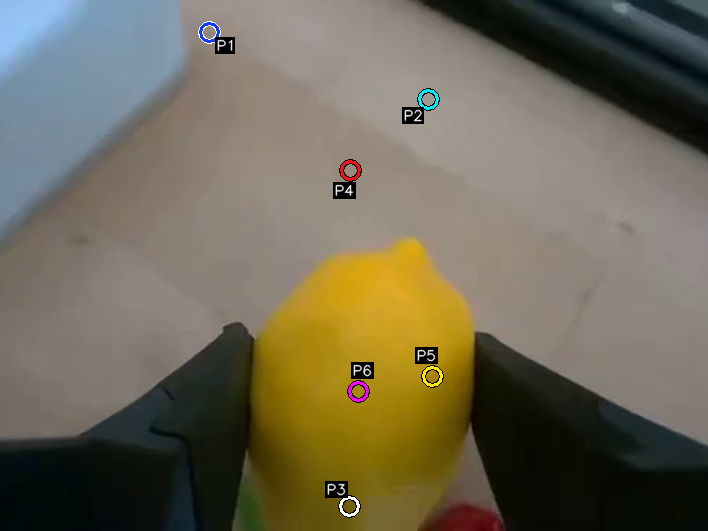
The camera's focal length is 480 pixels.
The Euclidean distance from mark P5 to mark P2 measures 13.2 cm.
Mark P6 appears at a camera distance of 8.9 cm.
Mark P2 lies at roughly 19.2 cm from the camera.
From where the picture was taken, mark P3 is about 9.1 cm away.
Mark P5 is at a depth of 9.3 cm.
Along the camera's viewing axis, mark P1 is 20.0 cm out.
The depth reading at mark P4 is 18.2 cm.
